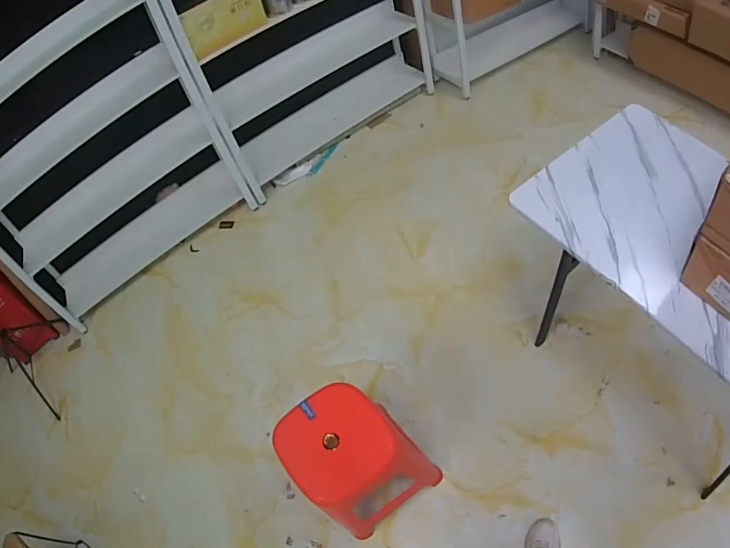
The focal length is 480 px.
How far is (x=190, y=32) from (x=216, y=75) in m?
0.258

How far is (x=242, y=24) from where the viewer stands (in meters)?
1.754

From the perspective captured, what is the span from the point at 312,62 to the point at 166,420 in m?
1.836

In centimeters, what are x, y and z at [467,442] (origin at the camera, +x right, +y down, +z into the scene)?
(34.1, 59.2, 156.2)

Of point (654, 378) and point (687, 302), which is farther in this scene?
point (654, 378)

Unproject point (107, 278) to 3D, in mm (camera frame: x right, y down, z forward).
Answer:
(-1367, 57, 2256)

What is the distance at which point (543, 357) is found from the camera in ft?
5.488

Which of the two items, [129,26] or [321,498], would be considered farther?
[129,26]

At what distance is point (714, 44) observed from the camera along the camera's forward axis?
1.780m

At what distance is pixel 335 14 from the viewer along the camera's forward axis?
212.2 cm

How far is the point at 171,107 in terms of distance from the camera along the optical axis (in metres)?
2.017

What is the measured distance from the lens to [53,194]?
181.2 cm

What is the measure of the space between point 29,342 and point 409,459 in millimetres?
2024

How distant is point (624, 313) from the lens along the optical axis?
1651 millimetres

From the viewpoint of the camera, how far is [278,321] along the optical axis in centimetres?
198.4

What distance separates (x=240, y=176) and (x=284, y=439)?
1.421 m

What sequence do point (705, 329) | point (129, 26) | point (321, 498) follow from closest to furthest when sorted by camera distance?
point (705, 329)
point (321, 498)
point (129, 26)

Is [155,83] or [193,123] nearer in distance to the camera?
[155,83]

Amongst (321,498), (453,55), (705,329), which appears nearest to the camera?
(705,329)

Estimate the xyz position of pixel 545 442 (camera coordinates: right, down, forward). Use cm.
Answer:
(60.1, 59.4, 148.5)

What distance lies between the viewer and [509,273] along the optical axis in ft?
6.272

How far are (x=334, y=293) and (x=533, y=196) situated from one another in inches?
40.77

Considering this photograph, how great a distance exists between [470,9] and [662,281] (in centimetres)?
193.6
